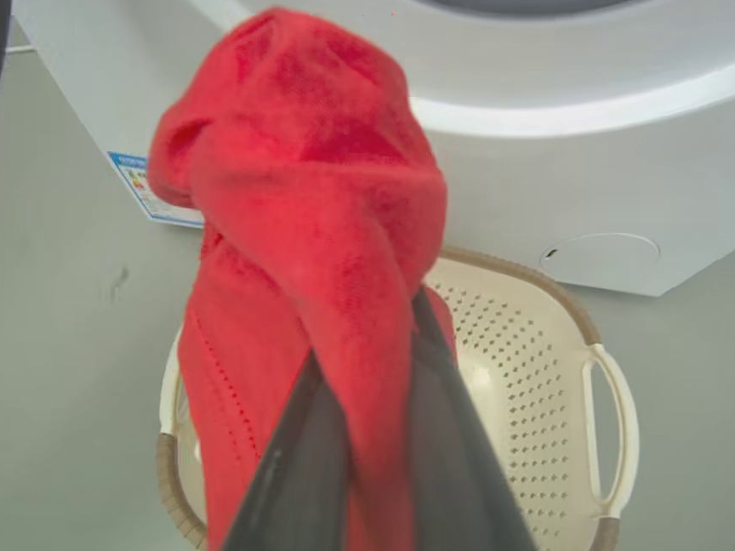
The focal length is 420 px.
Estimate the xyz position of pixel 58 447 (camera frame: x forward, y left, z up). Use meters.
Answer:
(0.415, 0.299, -0.167)

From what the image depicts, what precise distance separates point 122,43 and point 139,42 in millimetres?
14

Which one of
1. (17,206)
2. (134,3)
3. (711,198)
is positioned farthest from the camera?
(17,206)

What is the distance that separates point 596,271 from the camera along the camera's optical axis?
1.503 ft

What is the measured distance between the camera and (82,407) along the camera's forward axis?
432 mm

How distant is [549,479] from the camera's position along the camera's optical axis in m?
0.323

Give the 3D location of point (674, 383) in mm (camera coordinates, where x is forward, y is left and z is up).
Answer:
(460, -350, -124)

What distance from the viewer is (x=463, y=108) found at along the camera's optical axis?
30.1 cm

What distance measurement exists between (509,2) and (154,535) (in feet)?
1.642

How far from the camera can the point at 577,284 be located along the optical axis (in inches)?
19.93

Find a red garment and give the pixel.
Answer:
(305,174)

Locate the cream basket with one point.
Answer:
(612, 436)

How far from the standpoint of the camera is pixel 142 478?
40.2 centimetres

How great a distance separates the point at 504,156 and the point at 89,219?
50.5cm

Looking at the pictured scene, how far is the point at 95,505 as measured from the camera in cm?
39.3

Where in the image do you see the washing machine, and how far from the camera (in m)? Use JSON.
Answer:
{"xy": [612, 157], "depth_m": 0.304}

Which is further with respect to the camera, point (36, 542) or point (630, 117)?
point (36, 542)

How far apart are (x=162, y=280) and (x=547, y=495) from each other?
1.470 feet

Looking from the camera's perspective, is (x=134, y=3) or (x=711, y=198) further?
(x=711, y=198)

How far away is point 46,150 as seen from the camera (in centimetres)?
57.5
